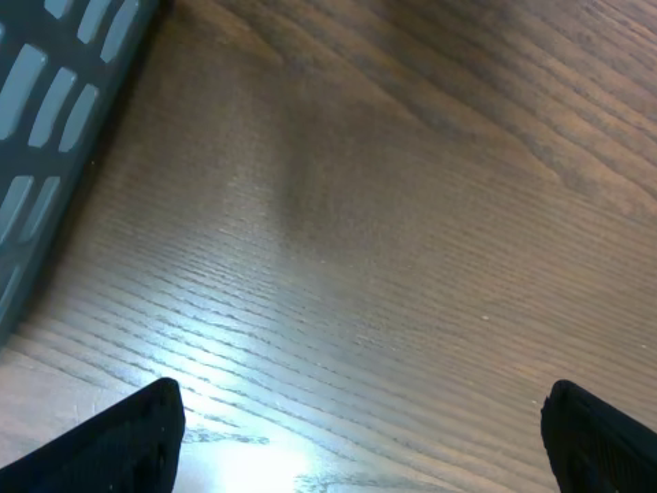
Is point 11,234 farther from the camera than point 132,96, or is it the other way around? point 132,96
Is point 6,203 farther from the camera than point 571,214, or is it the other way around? point 571,214
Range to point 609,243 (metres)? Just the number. 0.241
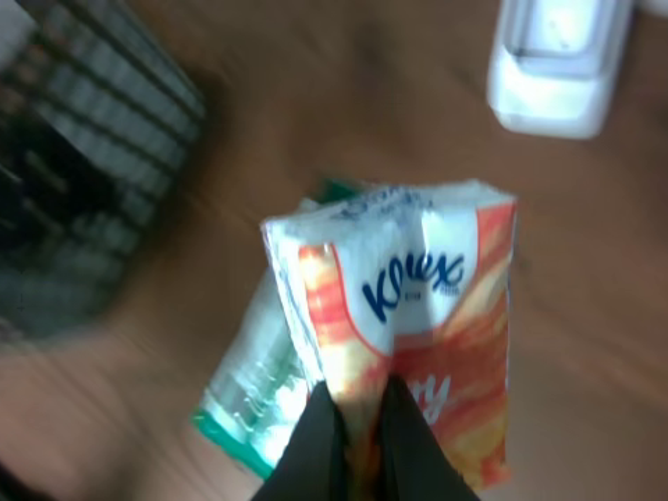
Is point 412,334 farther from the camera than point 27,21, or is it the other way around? point 27,21
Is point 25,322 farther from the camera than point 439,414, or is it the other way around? point 25,322
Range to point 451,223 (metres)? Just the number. 0.086
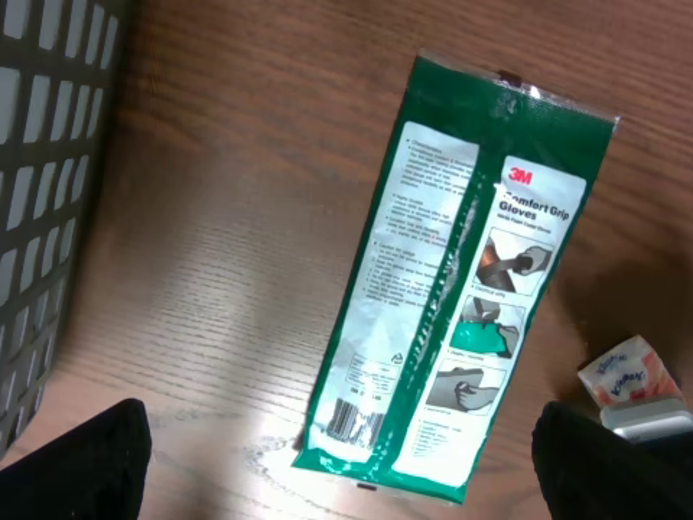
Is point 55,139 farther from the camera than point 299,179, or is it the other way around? point 299,179
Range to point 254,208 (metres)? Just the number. 0.314
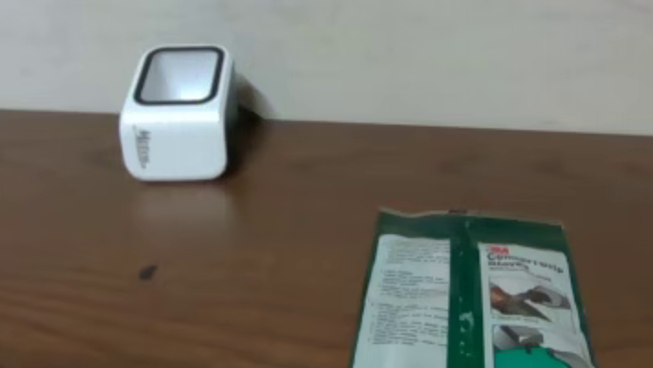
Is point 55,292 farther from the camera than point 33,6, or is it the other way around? point 33,6
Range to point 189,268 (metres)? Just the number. 0.418
